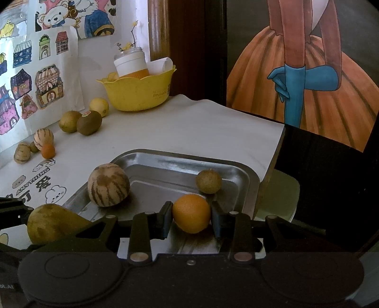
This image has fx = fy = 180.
Q1. I need the width of the small brownish-green fruit at (208,181). (in centimeters) Leave out the unit.
A1. 2.8

Q2. How far off is the small brownish-green fruit at (208,181) from whoever took this picture (centimeters)? Leave out the unit.
A2. 18.1

